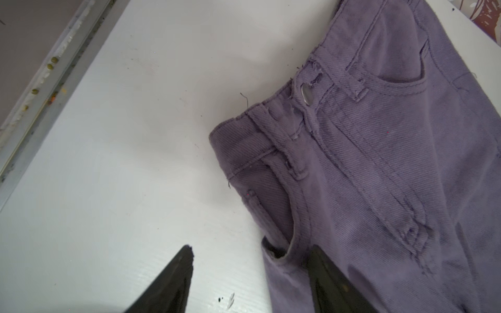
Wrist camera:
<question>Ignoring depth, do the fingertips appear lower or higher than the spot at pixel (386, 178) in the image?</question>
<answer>lower</answer>
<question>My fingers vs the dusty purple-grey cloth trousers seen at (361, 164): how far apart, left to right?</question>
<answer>right by 0.091 metres</answer>
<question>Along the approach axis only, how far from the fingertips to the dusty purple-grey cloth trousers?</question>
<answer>roughly 0.061 metres</answer>
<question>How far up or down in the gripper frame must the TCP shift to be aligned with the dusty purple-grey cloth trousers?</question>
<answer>up by 0.016 metres</answer>
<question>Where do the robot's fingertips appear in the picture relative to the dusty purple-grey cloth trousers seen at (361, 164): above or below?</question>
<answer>below</answer>
